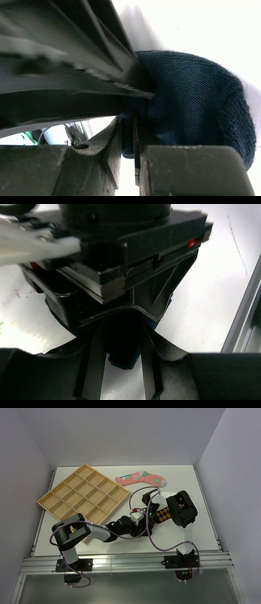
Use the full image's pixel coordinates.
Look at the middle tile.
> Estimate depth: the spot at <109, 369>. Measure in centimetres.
15.8
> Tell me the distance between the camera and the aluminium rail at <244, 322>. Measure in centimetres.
22.5
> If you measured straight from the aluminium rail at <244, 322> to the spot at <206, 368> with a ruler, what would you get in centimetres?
24.4
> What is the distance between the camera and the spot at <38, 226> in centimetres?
6.6
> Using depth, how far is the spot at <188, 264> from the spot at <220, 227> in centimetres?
18.0
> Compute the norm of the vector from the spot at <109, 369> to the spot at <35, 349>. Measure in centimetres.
7.1
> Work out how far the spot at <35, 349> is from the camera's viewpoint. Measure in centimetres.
14.1
